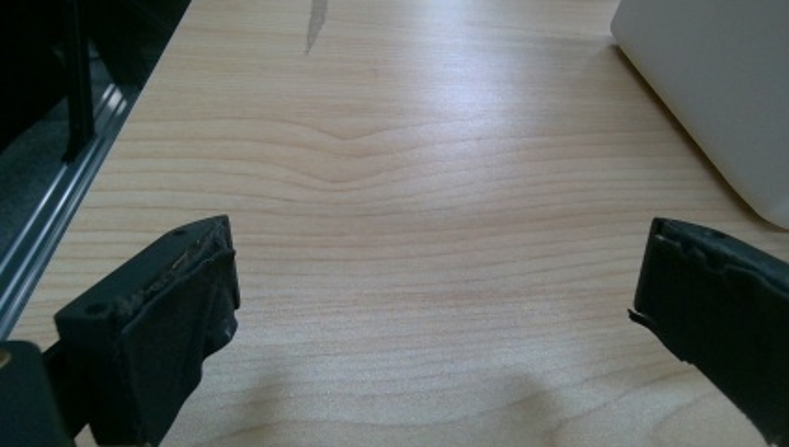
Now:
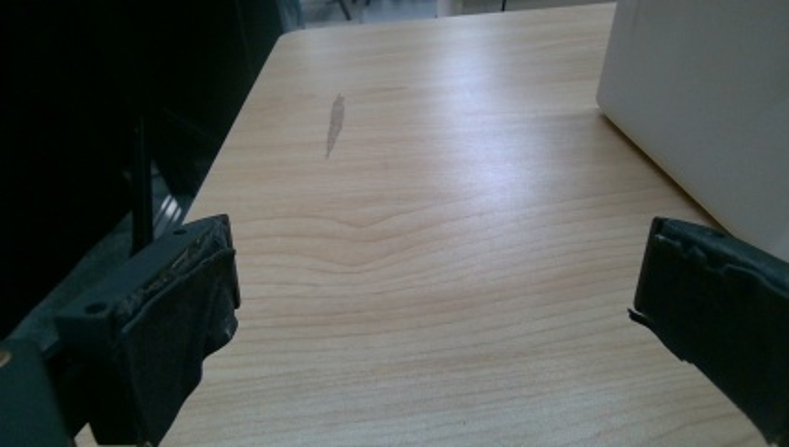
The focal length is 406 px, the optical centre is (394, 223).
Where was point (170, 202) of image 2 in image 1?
[113, 91]
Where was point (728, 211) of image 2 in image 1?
[735, 163]
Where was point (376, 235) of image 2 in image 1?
[362, 150]
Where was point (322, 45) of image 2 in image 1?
out of view
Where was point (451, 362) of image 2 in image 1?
[440, 297]
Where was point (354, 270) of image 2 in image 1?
[336, 188]
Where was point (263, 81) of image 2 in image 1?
out of view
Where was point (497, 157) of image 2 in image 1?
[499, 77]
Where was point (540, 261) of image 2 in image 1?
[539, 197]
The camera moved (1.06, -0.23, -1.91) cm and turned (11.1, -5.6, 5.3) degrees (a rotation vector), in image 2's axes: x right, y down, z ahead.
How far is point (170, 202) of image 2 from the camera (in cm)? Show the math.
In image 1: (113, 91)
Lens distortion: small
With the camera's turn undone = (113, 91) rotated by (-11.1, 5.6, -5.3) degrees = (170, 201)
Disparity in y = 201 - 202 = -1 px, too small to triangulate
Estimated depth ≈ 132.9 cm
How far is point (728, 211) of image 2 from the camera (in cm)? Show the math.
In image 1: (735, 163)
Lens distortion: small
With the camera's turn undone = (735, 163) rotated by (-11.1, 5.6, -5.3) degrees = (797, 205)
Disparity in x = 797 - 728 = 69 px
Pixels from centre = 797 - 394 = 403 px
Depth = (focal length · move right - pixels from centre · move ahead) / disparity = (406 · 1.06 - 403 · (-1.91)) / 69 = (430.36 - (-769.73)) / 69 = 1200.09 / 69 = 17.4 cm
